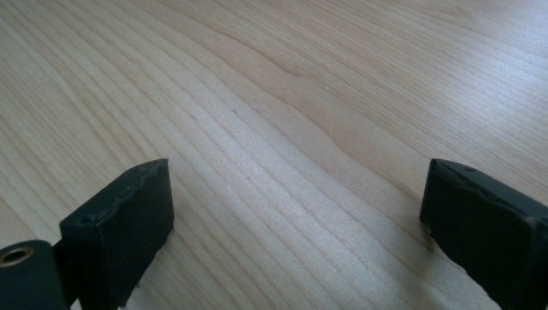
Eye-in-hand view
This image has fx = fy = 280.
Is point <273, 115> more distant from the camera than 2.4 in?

yes

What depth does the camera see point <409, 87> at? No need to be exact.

approx. 5 in

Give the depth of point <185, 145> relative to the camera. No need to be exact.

approx. 5 in

